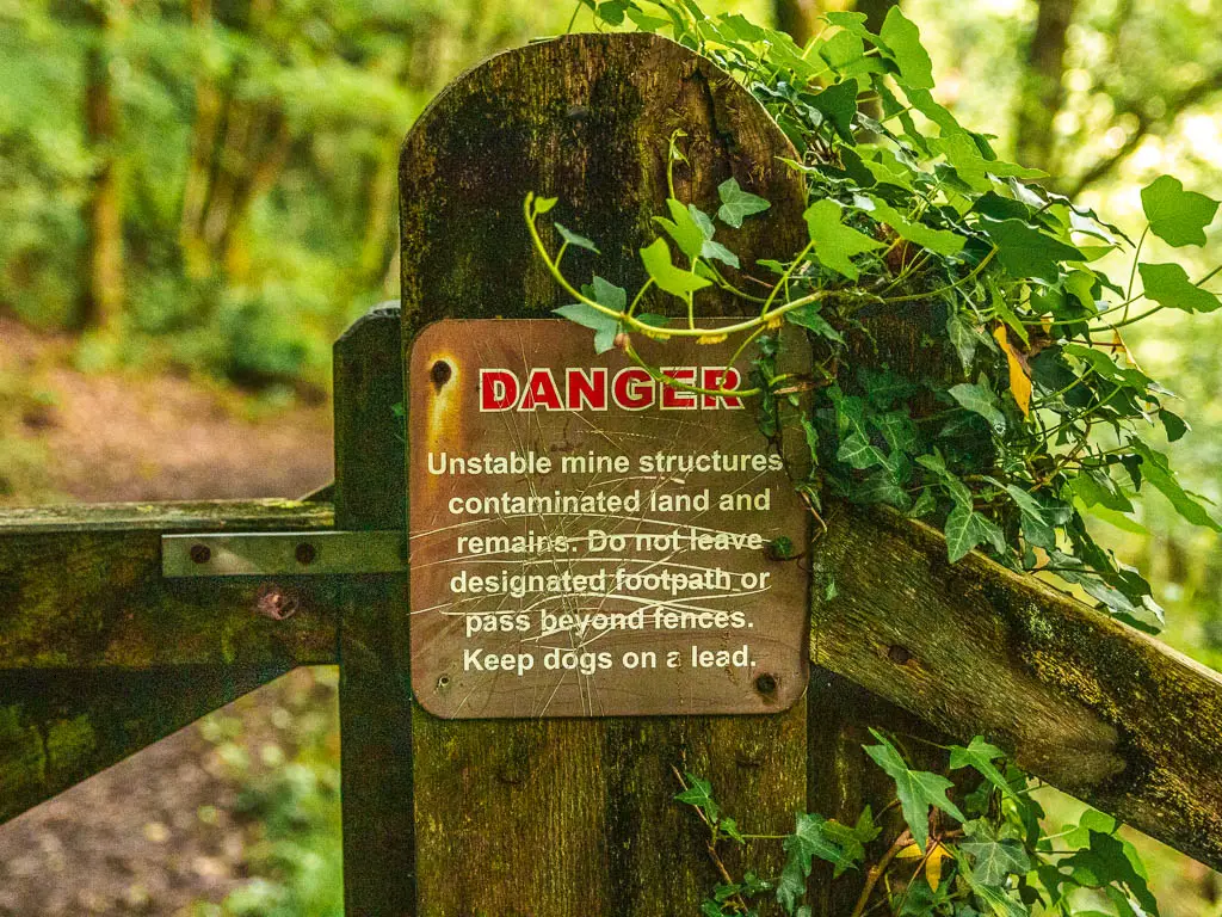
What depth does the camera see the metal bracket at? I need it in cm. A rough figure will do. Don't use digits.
sixty-two centimetres

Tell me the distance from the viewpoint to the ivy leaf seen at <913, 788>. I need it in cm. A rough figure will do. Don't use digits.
fifty-seven centimetres

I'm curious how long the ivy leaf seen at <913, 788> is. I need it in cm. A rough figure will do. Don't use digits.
six centimetres

